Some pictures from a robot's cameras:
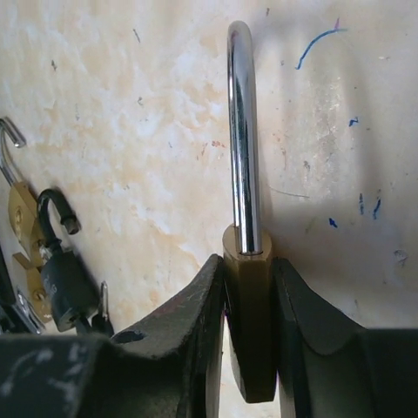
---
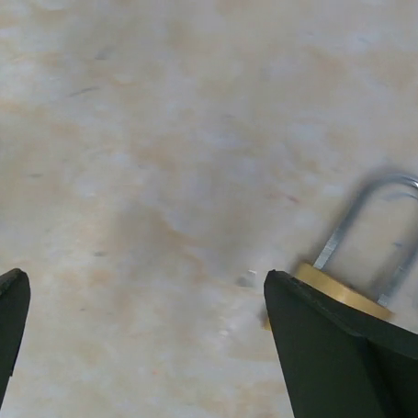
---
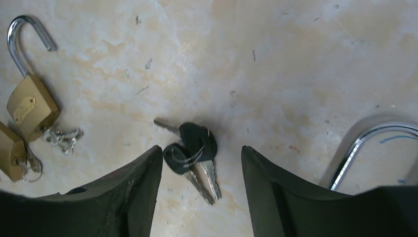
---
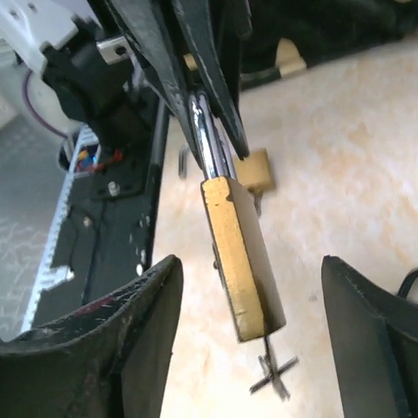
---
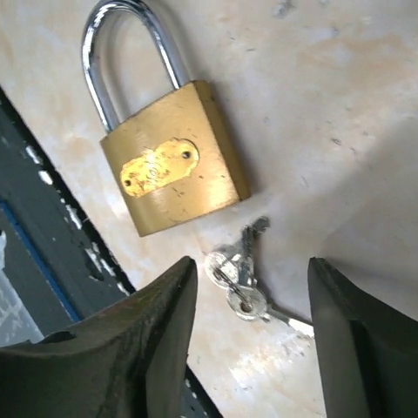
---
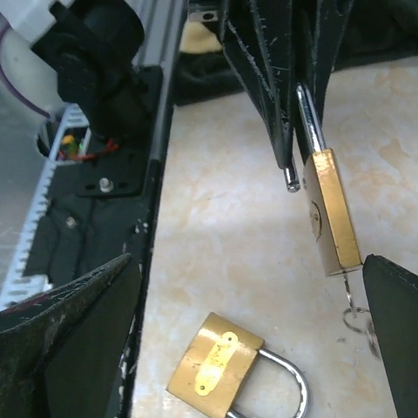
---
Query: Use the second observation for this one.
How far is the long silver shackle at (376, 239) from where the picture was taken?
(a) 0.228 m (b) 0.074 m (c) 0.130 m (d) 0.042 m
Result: (a)
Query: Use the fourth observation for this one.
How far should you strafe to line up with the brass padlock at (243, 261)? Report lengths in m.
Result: left: 0.003 m
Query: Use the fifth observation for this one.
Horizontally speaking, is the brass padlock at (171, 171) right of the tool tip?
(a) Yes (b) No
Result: (b)
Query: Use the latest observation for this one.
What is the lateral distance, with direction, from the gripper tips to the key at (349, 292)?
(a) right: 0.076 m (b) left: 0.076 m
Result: (a)
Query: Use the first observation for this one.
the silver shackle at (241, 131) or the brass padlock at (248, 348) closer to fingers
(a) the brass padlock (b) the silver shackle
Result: (a)
